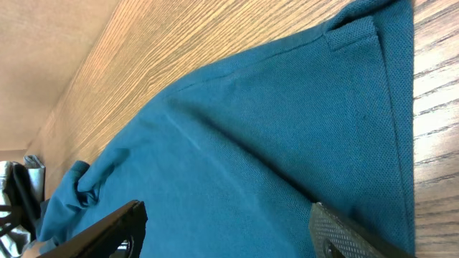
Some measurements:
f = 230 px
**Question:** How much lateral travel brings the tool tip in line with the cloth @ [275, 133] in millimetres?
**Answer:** Right 34 millimetres

